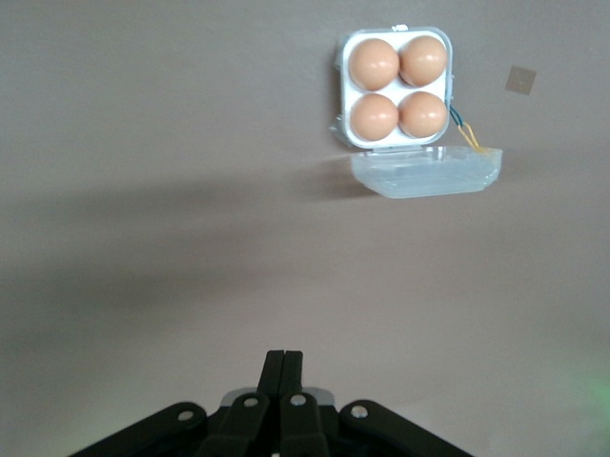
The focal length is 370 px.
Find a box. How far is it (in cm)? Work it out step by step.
Location: (353, 125)
Opposite edges: (346, 144), (452, 95)
Span in the image = √((452 − 346)² + (144 − 95)²) = 117 px
Actual span ≈ 10.7 cm
Depth = focal length × actual span ÷ span in the image = 370 × 10.7 ÷ 117 = 33.8 cm
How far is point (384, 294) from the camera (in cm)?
43.3
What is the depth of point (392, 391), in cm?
48.3
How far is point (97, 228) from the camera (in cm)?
36.4
